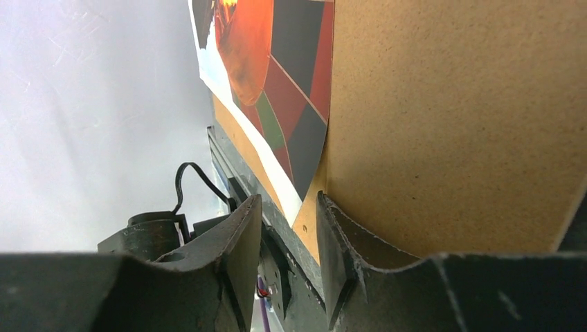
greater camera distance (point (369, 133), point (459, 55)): point (369, 133)
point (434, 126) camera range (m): 0.081
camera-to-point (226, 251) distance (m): 0.078
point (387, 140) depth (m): 0.098
